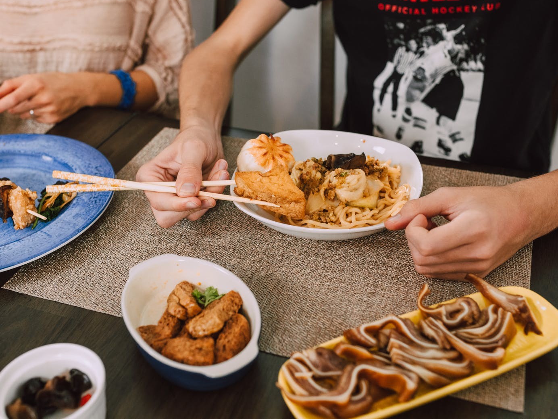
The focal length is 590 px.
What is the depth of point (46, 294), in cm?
49.2
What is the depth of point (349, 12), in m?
0.764
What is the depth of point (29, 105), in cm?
73.4
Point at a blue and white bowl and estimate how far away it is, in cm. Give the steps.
Position in the image: (155, 303)
Edges: (141, 262), (238, 378)
Size in the image = sqrt((238 - 141)^2 + (378 - 262)^2) = 151 px
Actual size: about 11.4 cm
Distance from the camera = focal length * actual size / size in the image = 590 * 11.4 / 151 = 44.5 cm
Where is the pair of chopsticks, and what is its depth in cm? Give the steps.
Position in the image: (138, 186)
Edges: (48, 186), (278, 206)
Size in the image = sqrt((278 - 48)^2 + (206 - 186)^2) = 231 px
Actual size: about 20.4 cm
Distance from the camera = focal length * actual size / size in the image = 590 * 20.4 / 231 = 52.1 cm
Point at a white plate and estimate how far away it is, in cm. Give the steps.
Position in the image: (340, 146)
Edges: (241, 210), (410, 149)
Size in the image = sqrt((410 - 241)^2 + (210 - 149)^2) = 180 px
Actual size: about 18.1 cm
Distance from the camera = focal length * actual size / size in the image = 590 * 18.1 / 180 = 59.3 cm
